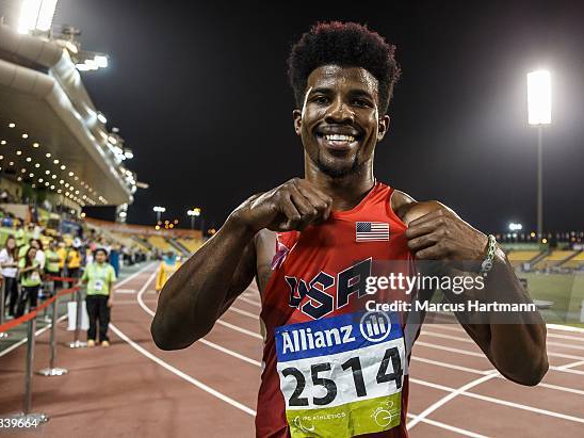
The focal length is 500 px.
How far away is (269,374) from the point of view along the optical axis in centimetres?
156

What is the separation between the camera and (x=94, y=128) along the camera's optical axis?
29.3 meters

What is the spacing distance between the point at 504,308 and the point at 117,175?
42.4 metres

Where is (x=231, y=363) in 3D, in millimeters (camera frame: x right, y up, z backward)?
(-996, -2401, -8247)

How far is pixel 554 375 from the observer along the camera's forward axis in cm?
778

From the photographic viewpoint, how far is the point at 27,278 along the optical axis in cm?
1105

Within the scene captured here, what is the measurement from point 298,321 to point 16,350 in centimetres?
880

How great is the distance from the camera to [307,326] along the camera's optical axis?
147 centimetres

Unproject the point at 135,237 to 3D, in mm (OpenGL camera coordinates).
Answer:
(-21956, -2548, -70097)

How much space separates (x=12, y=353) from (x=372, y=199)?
8677 mm

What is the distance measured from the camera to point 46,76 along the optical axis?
17147 mm

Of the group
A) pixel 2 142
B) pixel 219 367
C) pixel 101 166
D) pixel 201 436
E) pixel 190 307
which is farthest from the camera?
pixel 101 166

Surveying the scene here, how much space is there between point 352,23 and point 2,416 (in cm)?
557

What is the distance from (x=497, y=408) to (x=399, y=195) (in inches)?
209

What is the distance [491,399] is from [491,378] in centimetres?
111

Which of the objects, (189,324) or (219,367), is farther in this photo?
(219,367)

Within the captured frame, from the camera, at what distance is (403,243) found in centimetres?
148

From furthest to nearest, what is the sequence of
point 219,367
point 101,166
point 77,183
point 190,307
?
point 77,183 > point 101,166 > point 219,367 > point 190,307

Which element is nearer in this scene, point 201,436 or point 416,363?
point 201,436

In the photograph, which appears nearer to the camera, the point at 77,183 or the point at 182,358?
the point at 182,358

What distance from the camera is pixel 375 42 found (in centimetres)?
170

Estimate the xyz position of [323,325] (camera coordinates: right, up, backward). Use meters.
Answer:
(0.09, -0.31, -1.46)

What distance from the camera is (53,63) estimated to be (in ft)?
56.4
